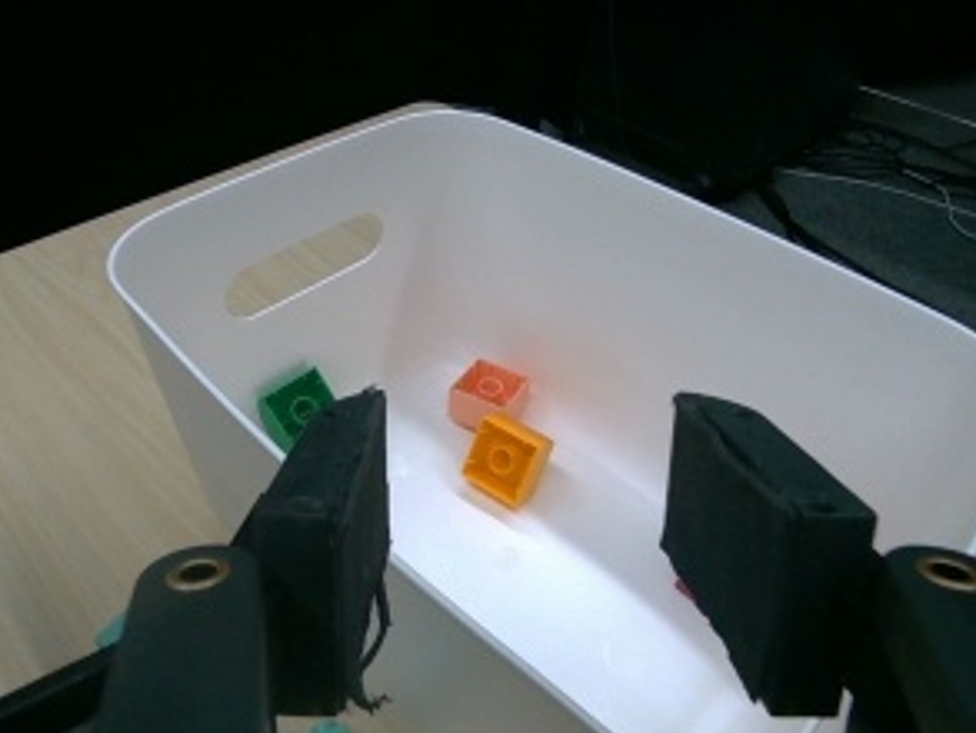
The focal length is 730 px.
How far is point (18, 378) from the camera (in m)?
0.40
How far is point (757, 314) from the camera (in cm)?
27.4
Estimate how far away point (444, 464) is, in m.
0.36
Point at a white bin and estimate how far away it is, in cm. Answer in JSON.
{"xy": [827, 314], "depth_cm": 25.2}
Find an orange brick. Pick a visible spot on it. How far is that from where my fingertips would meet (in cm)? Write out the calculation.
Where the fingertips would meet: at (525, 440), depth ≈ 11.2 cm
Orange brick: at (507, 458), depth ≈ 34.1 cm
Forward = object depth − fingertip depth = 34.1 − 11.2 = 22.9 cm
Right of the fingertips ≈ 1.0 cm
Down from the fingertips ≈ 2.2 cm
Straight-line distance = √(forward² + right² + down²) = √(22.9² + 1.0² + 2.2²) = 23.0 cm
